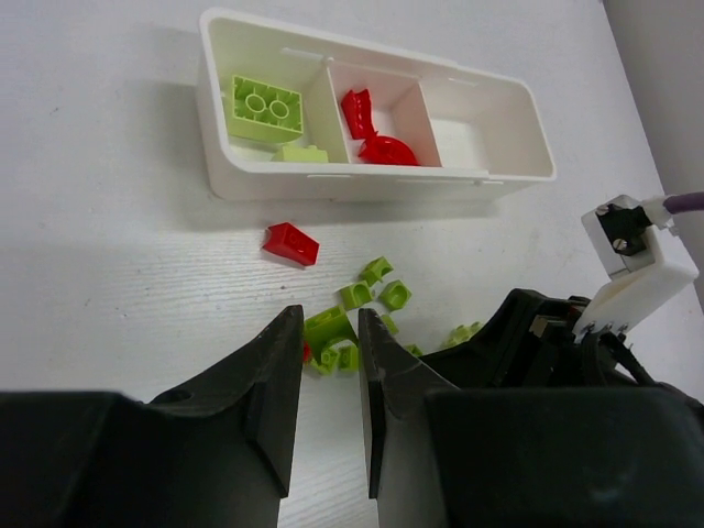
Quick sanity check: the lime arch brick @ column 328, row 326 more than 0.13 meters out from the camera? yes
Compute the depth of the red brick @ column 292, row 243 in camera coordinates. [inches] 10.9 inches
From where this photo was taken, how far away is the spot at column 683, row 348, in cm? 55.4 centimeters
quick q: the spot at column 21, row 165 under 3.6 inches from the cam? no
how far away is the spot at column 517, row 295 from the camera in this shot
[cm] 21.3 centimeters
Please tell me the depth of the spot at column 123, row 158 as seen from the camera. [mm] 249 millimeters
